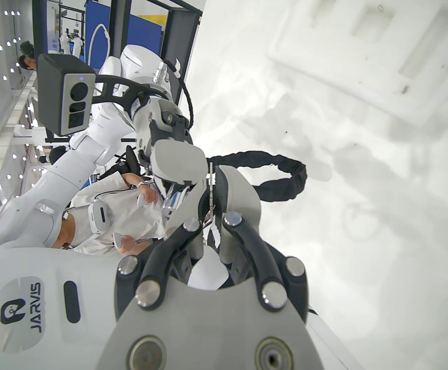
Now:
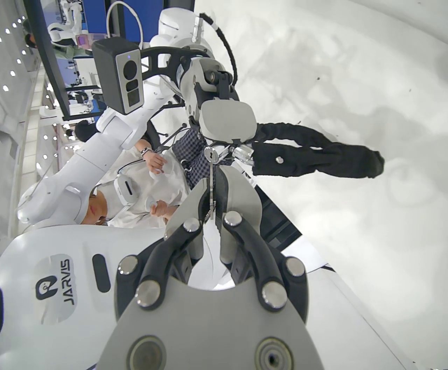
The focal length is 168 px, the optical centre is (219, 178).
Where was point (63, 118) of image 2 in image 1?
[46, 140]
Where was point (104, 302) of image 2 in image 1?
[73, 333]
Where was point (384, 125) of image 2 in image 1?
[334, 172]
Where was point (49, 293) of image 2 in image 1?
[15, 317]
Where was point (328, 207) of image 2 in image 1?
[296, 240]
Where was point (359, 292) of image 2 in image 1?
[329, 323]
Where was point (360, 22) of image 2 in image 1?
[314, 97]
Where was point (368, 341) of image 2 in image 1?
out of view
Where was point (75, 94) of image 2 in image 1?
hidden
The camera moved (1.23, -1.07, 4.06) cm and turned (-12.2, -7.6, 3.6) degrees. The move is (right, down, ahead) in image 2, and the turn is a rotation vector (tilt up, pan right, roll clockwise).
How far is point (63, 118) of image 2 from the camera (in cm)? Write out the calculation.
Match in image 1: (46, 140)
Lens distortion: too large to triangulate
Depth ≈ 80.6 cm
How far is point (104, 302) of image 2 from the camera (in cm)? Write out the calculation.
Match in image 1: (73, 333)
Lens distortion: too large to triangulate
Depth ≈ 25.9 cm
